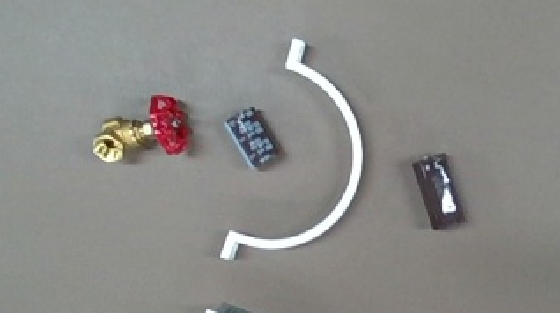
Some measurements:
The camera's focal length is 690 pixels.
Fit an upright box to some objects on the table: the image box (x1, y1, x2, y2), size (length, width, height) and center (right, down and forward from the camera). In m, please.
1. brass valve: [93, 118, 153, 162], [0.044, 0.033, 0.032], [-0.129, -0.011, 0.614] m

